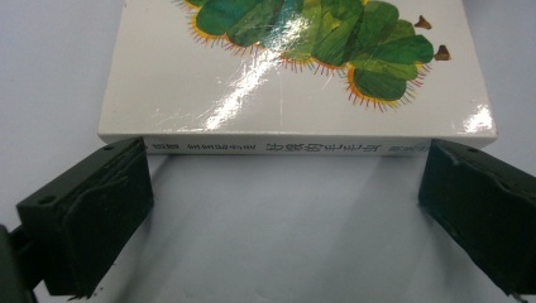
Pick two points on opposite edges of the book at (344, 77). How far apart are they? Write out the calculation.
Physical size ≈ 12.5 cm
Edges: (110, 77), (482, 77)
Size in pixels = 482 - 110 = 372 px
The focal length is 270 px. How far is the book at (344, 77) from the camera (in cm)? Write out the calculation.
Distance from the camera = focal length · physical size / size in pixels = 270 · 12.5 / 372 = 9.1 cm
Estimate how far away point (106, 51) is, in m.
0.116
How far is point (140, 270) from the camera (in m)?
0.083
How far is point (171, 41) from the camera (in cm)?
9.6
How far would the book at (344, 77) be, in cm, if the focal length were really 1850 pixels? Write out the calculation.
Distance from the camera = focal length · physical size / size in pixels = 1850 · 12.5 / 372 = 62.2 cm
